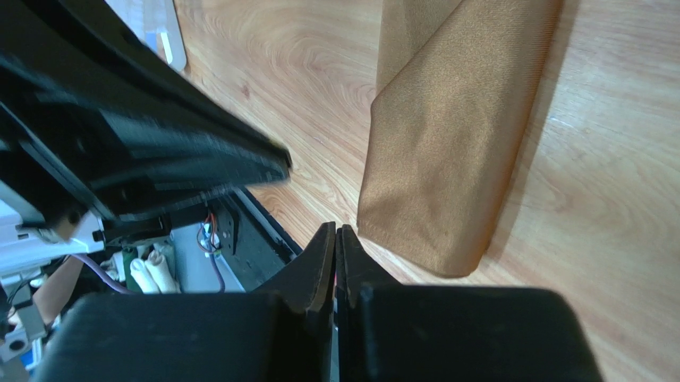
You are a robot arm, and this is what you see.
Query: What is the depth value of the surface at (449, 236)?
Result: 18.7 cm
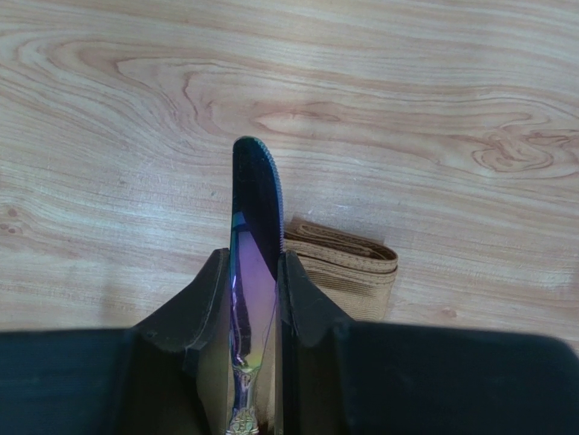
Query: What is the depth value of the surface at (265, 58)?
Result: 21.3 cm
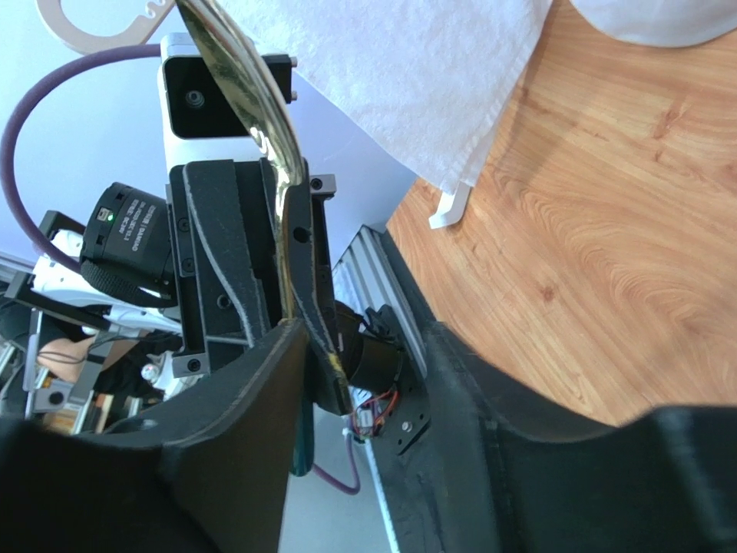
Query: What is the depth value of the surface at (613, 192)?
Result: 42.5 cm
